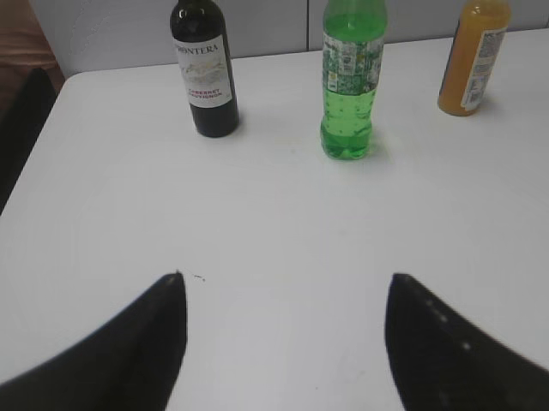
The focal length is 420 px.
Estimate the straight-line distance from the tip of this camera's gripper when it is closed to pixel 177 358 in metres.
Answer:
0.032

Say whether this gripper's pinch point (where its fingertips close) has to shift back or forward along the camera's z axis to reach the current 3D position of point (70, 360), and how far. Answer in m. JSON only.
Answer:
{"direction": "back", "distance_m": 0.044}

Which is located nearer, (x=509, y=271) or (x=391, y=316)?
(x=391, y=316)

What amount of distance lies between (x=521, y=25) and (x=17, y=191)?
771mm

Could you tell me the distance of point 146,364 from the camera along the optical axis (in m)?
0.089

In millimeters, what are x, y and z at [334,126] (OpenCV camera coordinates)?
(62, -73, 454)

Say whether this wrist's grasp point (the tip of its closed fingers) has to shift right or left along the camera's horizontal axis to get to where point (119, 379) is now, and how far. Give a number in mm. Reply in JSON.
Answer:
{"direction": "left", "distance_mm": 30}

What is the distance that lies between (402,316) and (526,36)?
0.741 meters

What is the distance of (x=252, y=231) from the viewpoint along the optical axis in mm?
417

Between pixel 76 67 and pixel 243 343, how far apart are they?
0.523 meters

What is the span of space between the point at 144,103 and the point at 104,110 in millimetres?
53

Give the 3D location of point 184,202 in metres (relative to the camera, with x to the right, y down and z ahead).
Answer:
(-0.098, 0.010, 0.447)

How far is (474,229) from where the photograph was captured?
411 mm

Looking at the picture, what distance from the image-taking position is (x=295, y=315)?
354mm

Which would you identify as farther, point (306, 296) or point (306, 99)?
point (306, 99)

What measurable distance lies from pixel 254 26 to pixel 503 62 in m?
0.372

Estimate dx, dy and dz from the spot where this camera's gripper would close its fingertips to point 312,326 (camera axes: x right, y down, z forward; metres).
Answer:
(0.027, 0.077, 0.227)

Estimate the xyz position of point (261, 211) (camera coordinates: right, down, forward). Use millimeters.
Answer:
(-17, 19, 435)

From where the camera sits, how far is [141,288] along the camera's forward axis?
0.376 metres

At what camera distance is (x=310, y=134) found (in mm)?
521

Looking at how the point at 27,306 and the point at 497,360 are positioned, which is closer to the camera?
the point at 497,360

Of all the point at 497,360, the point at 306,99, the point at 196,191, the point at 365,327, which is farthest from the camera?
the point at 306,99

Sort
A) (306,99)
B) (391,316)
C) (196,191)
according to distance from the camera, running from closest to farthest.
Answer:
(391,316), (196,191), (306,99)

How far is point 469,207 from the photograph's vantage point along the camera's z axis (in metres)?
0.432

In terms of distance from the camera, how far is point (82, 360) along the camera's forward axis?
0.075m

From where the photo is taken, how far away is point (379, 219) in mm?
424

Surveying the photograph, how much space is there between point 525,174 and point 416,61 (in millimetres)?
255
